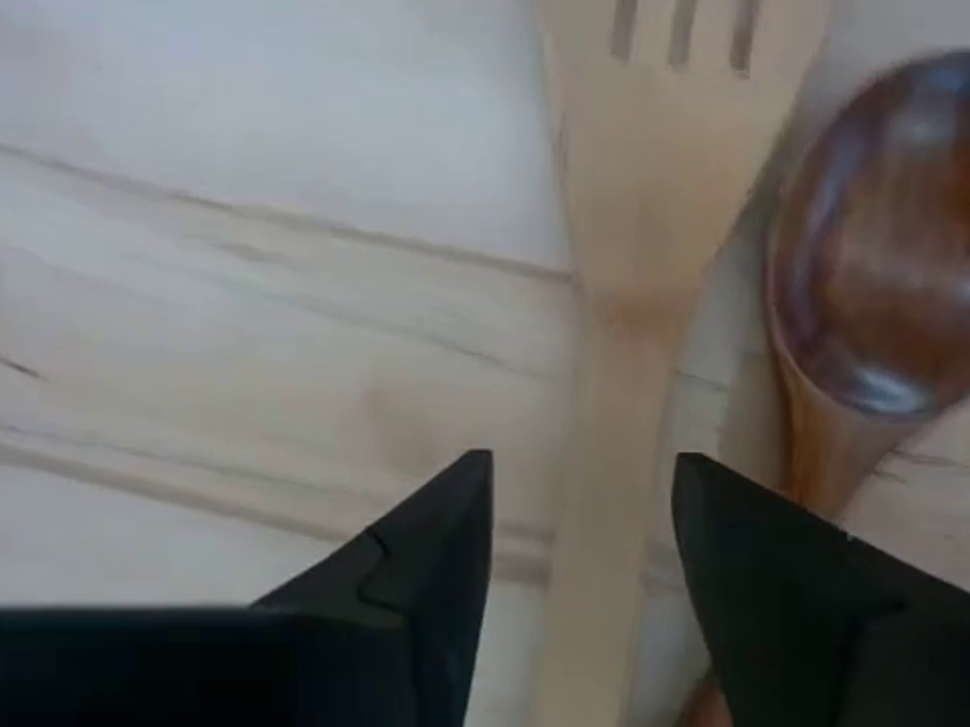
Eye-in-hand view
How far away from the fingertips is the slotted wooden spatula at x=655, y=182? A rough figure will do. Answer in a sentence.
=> The gap between the jaw tips and the slotted wooden spatula at x=655, y=182 is about 7 cm.
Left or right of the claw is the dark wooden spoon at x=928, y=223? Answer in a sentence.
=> The dark wooden spoon at x=928, y=223 is positioned to the gripper's right.
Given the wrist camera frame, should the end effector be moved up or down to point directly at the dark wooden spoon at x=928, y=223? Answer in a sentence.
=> For pointing at the dark wooden spoon at x=928, y=223, the required shift in the wrist image is up.
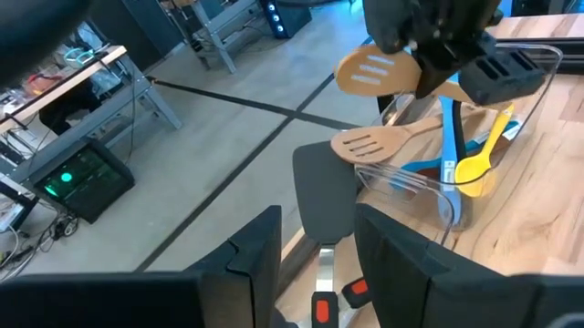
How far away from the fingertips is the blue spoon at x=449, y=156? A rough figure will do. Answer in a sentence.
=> The gap between the jaw tips and the blue spoon at x=449, y=156 is about 33 cm.
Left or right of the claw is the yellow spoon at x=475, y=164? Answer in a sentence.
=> The yellow spoon at x=475, y=164 is positioned to the gripper's right.
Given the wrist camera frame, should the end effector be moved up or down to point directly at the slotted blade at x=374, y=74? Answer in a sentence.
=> For pointing at the slotted blade at x=374, y=74, the required shift in the wrist image is up.
